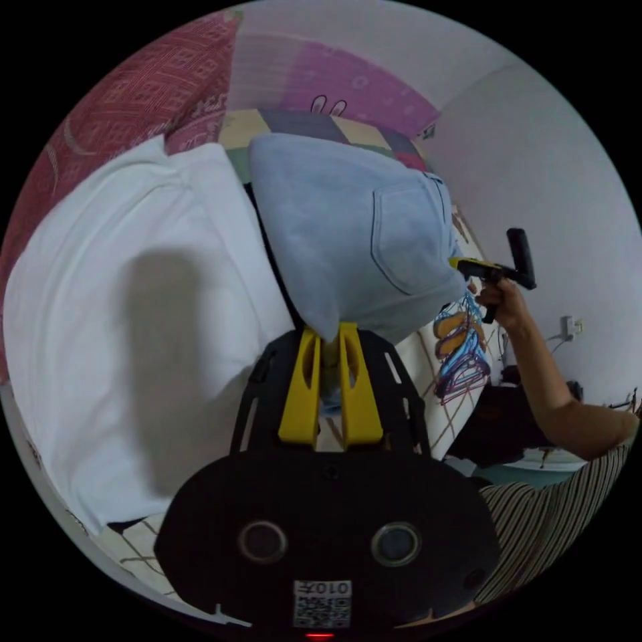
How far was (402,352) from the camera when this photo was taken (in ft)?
1.510
